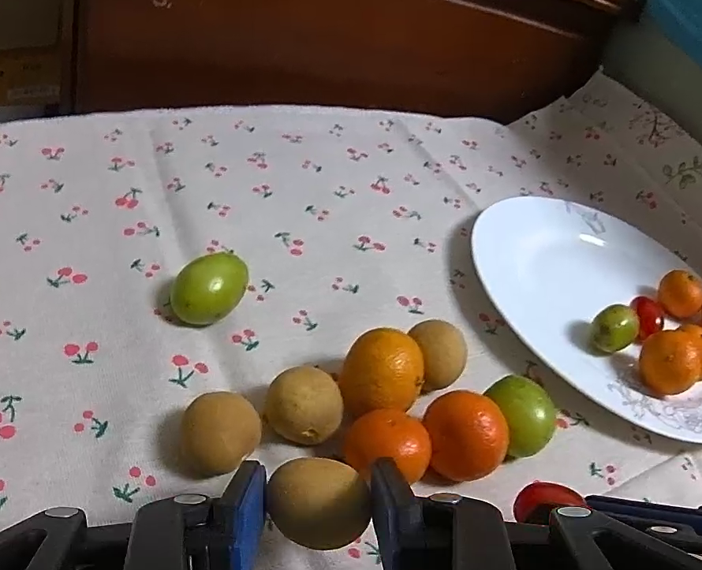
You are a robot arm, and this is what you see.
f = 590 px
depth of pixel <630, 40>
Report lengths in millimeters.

~470 mm

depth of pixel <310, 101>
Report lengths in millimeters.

~462 mm

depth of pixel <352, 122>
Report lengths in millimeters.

~423 mm

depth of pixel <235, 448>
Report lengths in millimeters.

~177 mm

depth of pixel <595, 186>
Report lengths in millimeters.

~451 mm

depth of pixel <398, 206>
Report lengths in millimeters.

~353 mm

